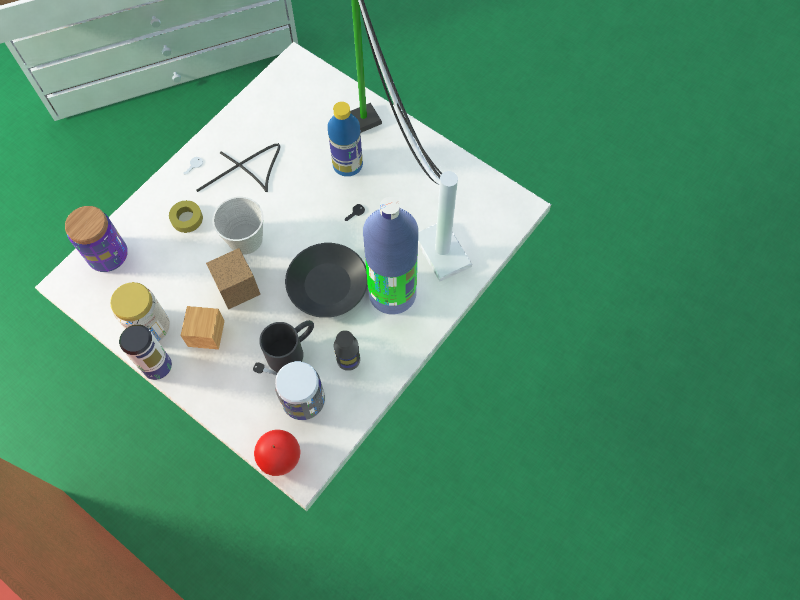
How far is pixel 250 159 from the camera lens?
163.1 centimetres

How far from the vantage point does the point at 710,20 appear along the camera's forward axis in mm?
2720

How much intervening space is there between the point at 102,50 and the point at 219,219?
3.826 feet

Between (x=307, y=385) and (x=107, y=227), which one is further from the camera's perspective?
(x=107, y=227)

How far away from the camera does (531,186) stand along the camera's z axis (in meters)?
2.463

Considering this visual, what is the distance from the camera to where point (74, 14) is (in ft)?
6.781

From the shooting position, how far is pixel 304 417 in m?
1.397

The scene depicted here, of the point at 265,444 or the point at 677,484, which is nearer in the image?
the point at 265,444

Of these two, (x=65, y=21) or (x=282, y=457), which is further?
(x=65, y=21)

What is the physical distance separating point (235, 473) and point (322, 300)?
807 millimetres

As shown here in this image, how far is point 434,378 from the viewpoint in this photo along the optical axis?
2.218 meters

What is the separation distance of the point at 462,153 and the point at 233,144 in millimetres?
457

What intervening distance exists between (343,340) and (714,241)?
1446mm

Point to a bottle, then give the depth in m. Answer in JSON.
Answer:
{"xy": [391, 257], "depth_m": 1.289}

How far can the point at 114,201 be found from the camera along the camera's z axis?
2.448 metres

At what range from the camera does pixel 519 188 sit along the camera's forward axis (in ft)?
5.260

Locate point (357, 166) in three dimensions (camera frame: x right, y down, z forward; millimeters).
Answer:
(-82, -258, 1599)

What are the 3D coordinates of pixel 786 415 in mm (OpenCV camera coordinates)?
(1017, 304, 2172)
